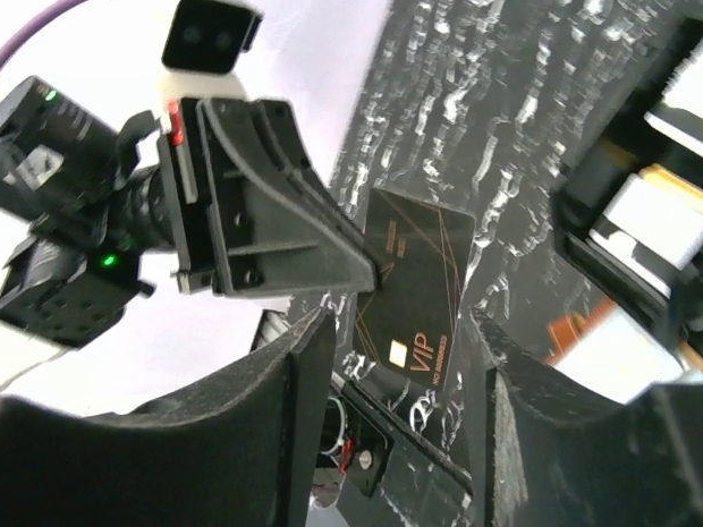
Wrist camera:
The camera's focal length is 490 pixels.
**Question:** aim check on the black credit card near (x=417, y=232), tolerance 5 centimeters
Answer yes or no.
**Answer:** Yes

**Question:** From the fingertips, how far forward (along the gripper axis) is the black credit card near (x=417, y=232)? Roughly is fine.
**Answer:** 6 centimeters

